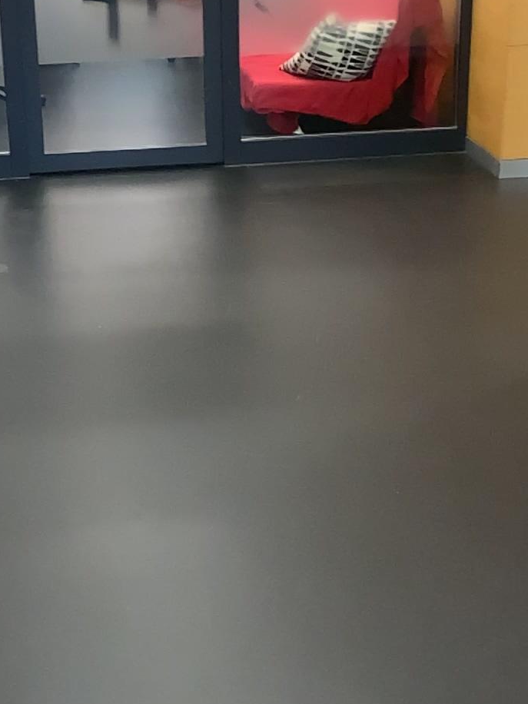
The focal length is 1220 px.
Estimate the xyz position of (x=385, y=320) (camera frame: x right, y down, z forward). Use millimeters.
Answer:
(382, -102, 3904)

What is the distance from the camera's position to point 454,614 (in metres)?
2.54

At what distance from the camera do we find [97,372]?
358 centimetres

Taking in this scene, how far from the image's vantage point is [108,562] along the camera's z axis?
8.90 feet

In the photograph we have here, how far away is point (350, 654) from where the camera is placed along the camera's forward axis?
7.96 ft

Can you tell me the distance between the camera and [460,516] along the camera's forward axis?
2.87 meters

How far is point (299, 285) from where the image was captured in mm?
4173

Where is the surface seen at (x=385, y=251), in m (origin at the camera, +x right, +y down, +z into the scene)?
(0.44, -0.37, 4.46)

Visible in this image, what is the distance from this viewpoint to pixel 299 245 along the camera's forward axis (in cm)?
453

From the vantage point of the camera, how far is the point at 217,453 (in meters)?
3.15

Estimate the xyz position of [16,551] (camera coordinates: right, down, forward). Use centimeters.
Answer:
(-54, 43, 274)

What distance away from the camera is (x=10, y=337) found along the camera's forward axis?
12.4ft
